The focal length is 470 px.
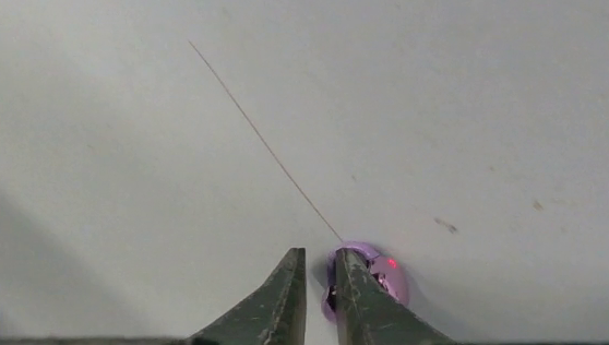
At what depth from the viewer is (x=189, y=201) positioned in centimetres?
15.9

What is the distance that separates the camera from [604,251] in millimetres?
133

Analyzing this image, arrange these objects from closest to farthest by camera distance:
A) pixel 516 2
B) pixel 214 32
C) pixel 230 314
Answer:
1. pixel 230 314
2. pixel 516 2
3. pixel 214 32

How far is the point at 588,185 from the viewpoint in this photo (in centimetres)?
12.8

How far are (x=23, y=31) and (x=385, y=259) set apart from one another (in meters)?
0.14

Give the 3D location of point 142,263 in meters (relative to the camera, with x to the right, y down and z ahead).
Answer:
(-0.059, 0.034, 0.172)

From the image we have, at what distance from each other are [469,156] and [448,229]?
24mm

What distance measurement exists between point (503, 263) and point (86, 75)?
0.14 m

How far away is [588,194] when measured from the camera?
0.13 metres

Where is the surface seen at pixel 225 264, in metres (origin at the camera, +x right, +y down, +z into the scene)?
(-0.028, 0.032, 0.164)

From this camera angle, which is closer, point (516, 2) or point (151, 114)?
point (516, 2)

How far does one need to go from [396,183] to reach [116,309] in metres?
0.12

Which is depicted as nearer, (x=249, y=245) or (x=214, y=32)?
(x=214, y=32)

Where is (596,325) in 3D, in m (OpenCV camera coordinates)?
(0.092, 0.048, 0.140)

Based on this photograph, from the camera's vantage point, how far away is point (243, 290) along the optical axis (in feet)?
0.54

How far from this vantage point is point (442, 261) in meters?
0.14

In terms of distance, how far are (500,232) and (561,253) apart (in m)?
0.02

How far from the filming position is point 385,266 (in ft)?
0.48

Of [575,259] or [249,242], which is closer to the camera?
[575,259]

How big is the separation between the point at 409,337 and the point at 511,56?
83 mm

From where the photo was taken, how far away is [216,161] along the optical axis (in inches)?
5.98

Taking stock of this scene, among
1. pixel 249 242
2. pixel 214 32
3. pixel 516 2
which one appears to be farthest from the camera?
pixel 249 242

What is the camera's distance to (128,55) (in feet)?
0.48
